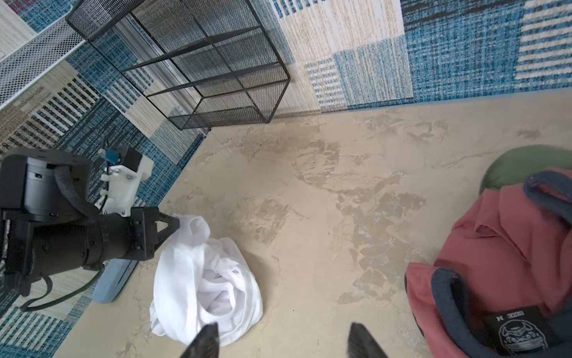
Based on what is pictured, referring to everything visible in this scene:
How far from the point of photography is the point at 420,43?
42.8cm

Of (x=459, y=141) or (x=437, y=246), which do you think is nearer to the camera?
(x=437, y=246)

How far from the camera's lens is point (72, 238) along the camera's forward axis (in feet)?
0.922

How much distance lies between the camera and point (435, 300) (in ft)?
0.725

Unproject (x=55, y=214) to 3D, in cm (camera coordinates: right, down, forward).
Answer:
(-23.1, 3.4, 25.6)

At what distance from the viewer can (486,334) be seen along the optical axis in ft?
0.664

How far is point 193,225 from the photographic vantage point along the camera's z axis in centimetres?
43.1

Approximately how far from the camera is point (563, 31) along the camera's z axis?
343 mm

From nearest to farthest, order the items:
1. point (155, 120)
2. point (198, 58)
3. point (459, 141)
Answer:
1. point (459, 141)
2. point (198, 58)
3. point (155, 120)

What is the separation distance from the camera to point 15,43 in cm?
54.3

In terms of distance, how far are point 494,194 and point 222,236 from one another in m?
0.423

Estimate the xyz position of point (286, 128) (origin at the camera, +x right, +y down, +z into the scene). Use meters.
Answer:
(-0.001, -0.110, 0.624)

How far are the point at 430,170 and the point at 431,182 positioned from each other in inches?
0.82

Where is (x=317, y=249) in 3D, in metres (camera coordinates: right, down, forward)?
(0.047, 0.099, 0.387)

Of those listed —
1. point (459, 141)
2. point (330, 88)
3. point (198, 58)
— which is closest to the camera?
point (459, 141)

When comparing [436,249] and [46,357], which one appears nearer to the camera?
[436,249]

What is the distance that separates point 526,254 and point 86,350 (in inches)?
27.86

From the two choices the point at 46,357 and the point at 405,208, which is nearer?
the point at 405,208

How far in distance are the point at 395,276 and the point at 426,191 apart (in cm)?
12.1

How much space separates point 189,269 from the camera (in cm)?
37.5

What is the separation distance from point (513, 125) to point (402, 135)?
0.139 meters

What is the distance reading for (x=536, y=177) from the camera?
0.687 ft

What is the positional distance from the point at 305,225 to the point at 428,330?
9.02 inches
